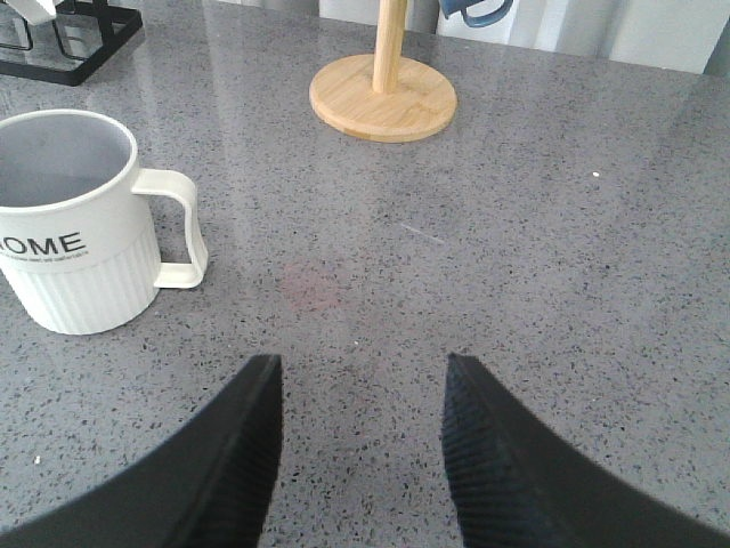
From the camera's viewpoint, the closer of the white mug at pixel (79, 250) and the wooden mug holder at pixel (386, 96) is the white mug.
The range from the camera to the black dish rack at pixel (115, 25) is 0.540 meters.
